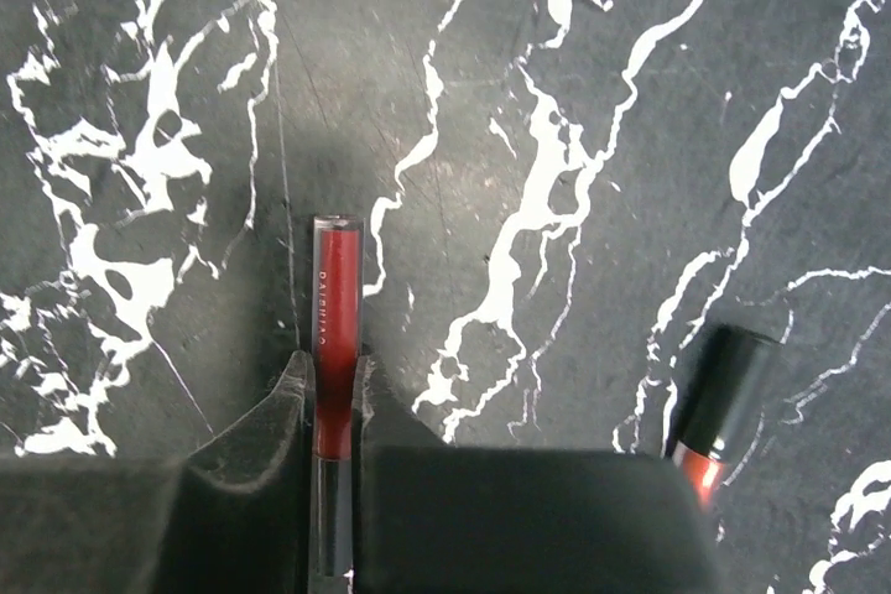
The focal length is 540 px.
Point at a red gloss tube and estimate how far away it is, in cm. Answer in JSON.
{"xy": [338, 229], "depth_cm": 13.1}
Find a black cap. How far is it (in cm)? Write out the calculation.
Pixel: (725, 399)
Endpoints: (708, 457), (746, 330)
Size in pixels = sqrt((746 - 708)**2 + (457 - 330)**2) = 133 px
True size ~ 4.1 cm
Distance = focal length * true size / size in pixels = 540 * 4.1 / 133 = 16.6 cm
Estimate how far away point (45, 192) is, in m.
0.136
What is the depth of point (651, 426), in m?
0.167
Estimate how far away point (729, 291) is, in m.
0.158
